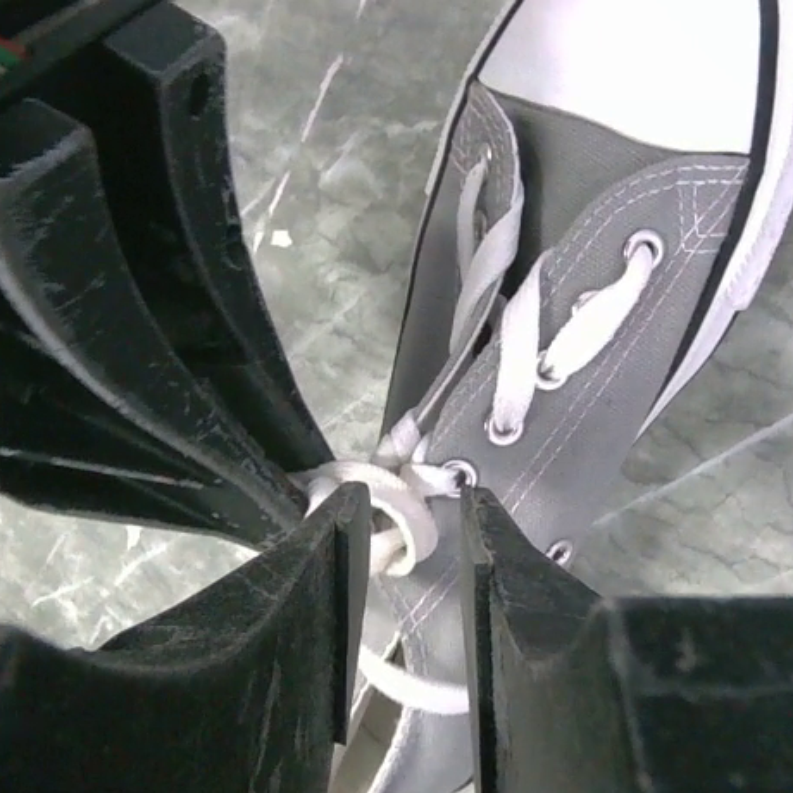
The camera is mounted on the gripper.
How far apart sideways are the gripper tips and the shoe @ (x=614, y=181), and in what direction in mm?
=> right: 43
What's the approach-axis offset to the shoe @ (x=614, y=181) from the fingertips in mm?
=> 60
